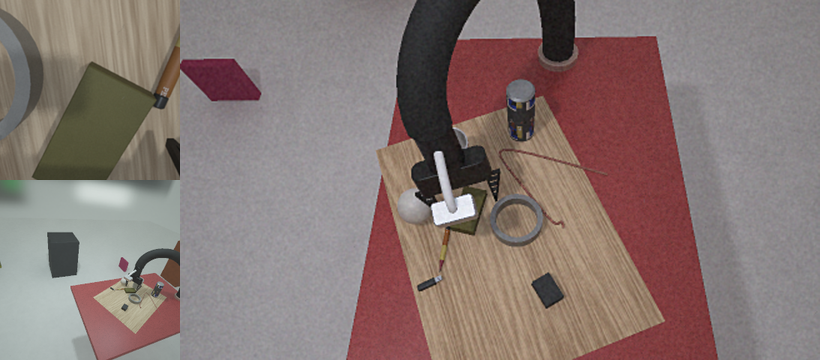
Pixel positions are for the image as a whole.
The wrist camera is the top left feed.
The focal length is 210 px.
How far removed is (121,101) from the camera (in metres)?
0.125

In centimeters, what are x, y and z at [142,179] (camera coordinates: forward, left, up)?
(15.8, -3.8, -6.5)

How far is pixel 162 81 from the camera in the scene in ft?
0.431

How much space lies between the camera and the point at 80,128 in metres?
0.132

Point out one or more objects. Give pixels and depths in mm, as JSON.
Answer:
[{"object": "box", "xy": [93, 133], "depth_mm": 132}]

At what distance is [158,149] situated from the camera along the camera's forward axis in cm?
15.1

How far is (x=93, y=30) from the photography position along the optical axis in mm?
136

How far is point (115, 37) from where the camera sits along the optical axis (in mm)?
136

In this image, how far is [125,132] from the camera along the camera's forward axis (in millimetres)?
129

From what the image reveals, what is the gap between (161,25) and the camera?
5.16 inches
